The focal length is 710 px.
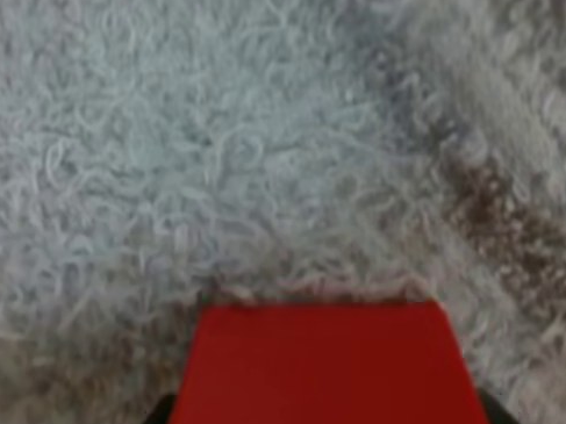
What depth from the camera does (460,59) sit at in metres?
0.10

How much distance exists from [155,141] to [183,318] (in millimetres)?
33

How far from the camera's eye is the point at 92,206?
117 mm

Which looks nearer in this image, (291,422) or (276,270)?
(291,422)

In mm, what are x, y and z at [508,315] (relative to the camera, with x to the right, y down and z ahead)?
(39, 18, 122)

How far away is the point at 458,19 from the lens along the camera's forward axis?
0.10 metres

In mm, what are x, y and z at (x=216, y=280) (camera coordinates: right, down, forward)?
(-11, 12, 122)

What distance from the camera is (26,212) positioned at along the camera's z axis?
0.389 feet

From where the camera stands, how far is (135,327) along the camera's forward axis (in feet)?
0.41

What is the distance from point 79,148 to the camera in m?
0.11

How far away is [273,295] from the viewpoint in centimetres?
12.1

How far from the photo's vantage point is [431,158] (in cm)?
11.1

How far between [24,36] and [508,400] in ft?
0.34

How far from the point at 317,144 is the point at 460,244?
2.9 cm

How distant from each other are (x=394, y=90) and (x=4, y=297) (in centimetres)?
7.6

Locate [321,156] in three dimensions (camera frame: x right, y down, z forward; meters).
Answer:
(0.006, -0.009, 0.112)

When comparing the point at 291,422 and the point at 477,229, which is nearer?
the point at 291,422

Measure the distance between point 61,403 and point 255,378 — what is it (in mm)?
60

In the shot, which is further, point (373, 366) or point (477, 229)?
point (477, 229)

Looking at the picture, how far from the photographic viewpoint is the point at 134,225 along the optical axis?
118 millimetres
